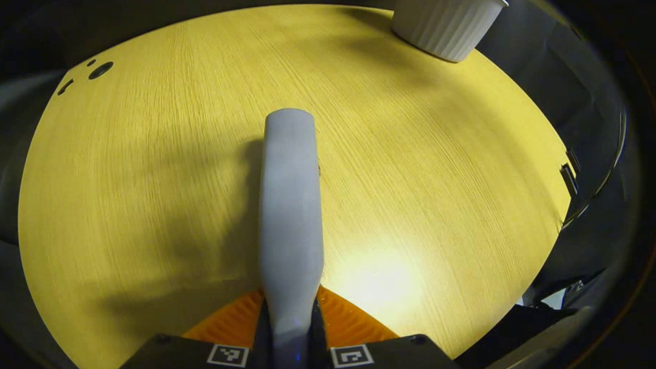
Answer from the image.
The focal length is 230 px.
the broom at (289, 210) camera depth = 12.2 cm
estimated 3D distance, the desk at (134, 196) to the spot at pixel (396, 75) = 36.2 cm
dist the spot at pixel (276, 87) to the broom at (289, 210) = 18.0 cm
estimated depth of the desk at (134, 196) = 15.0 cm
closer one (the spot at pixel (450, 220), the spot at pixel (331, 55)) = The spot at pixel (450, 220)
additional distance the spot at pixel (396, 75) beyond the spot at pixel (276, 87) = 5.8 cm
